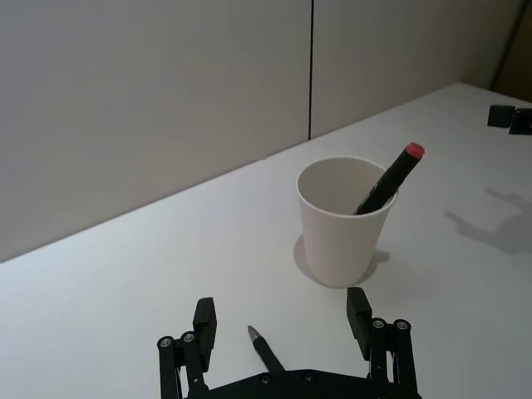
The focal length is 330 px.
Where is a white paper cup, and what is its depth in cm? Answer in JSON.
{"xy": [342, 223], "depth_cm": 29.6}
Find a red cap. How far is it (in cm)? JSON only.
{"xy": [415, 150], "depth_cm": 26.6}
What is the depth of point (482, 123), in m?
0.62
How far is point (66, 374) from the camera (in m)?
0.31
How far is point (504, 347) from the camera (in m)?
0.31
